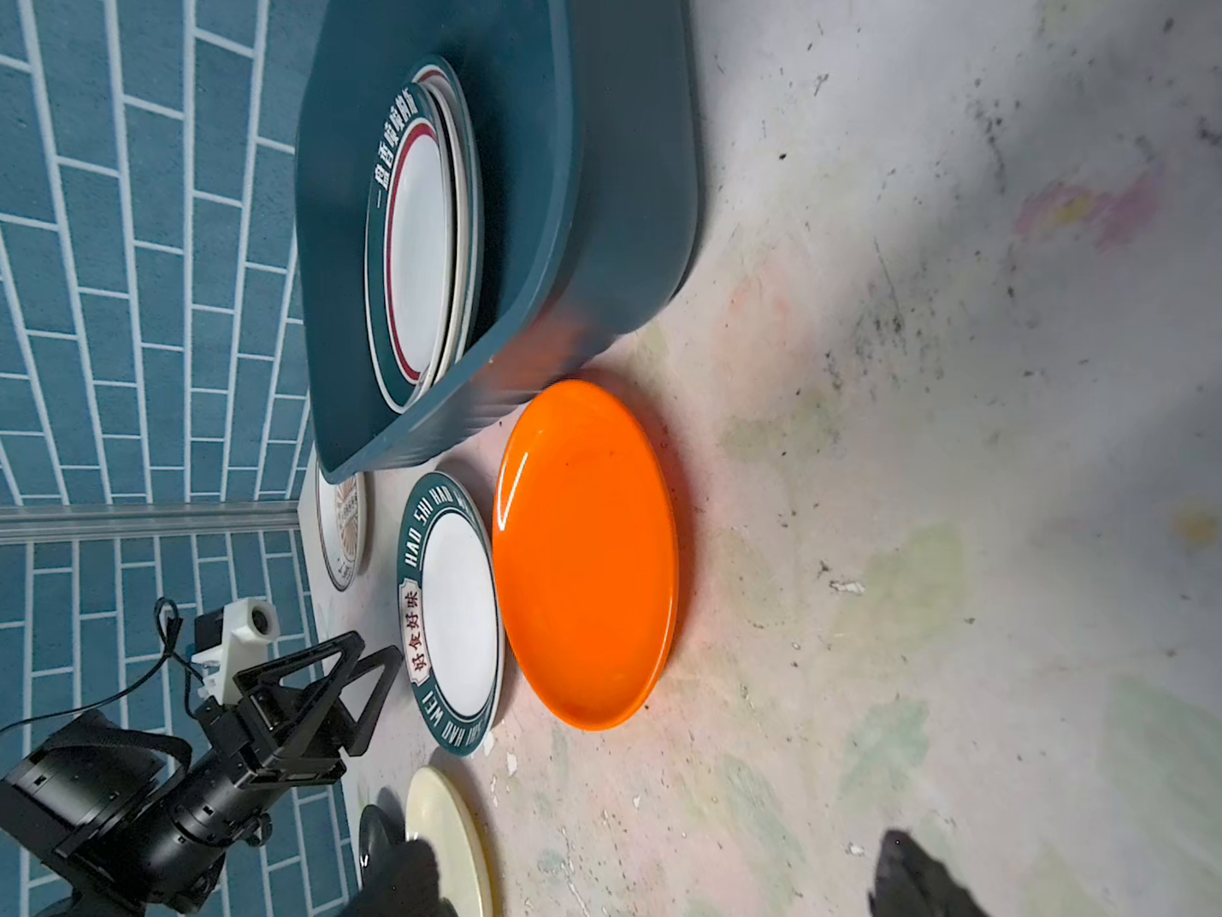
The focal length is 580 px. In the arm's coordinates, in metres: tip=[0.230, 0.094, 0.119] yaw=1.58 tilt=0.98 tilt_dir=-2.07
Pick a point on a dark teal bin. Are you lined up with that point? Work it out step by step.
Dark teal bin: pixel (572, 70)
Spot straight below the gripper: (949, 713)
Gap right in the picture ≈ -0.068 m
Gap up in the picture ≈ 0.167 m
Picture right, in the arm's axes = (cos(yaw), sin(yaw)) = (cos(1.58), sin(1.58)) = (-0.009, 1.000)
Picture up, in the arm's axes = (-sin(yaw), cos(yaw)) = (-1.000, -0.009)
Move = gap right × picture right + gap up × picture up = -0.068 × (-0.009, 1.000) + 0.167 × (-1.000, -0.009) = (-0.166, -0.070) m
Target = tip + move = (0.230, 0.094) + (-0.166, -0.070) = (0.064, 0.024) m
Length of the move = √((-0.166)² + (-0.070)²) = 0.180 m
Lined up (within 0.02 m)? 0.180 ≥ 0.02, so no
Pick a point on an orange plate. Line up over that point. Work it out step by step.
Orange plate: pixel (583, 508)
Spot straight below the gripper: (949, 713)
Gap right in the picture ≈ -0.168 m
Gap up in the picture ≈ 0.052 m
Picture right, in the arm's axes = (cos(yaw), sin(yaw)) = (cos(1.58), sin(1.58)) = (-0.009, 1.000)
Picture up, in the arm's axes = (-sin(yaw), cos(yaw)) = (-1.000, -0.009)
Move = gap right × picture right + gap up × picture up = -0.168 × (-0.009, 1.000) + 0.052 × (-1.000, -0.009) = (-0.050, -0.168) m
Target = tip + move = (0.230, 0.094) + (-0.050, -0.168) = (0.180, -0.074) m
Length of the move = √((-0.050)² + (-0.168)²) = 0.175 m
Lined up to begin with (within 0.02 m)? 0.175 ≥ 0.02, so no
